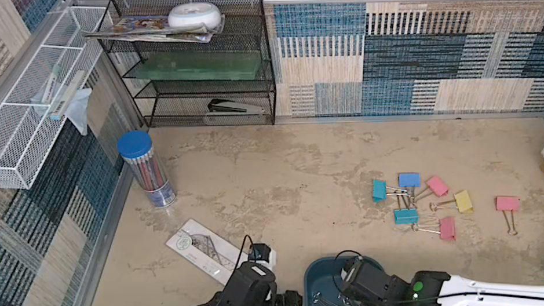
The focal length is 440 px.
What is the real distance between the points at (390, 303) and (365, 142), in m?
0.605
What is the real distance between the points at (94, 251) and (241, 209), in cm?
35.9
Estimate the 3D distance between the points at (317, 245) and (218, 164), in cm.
35.8
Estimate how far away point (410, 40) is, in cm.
108.8
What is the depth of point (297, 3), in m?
1.003
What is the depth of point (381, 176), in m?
1.106
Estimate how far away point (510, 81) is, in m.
1.192
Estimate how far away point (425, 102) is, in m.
1.241
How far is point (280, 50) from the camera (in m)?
1.095
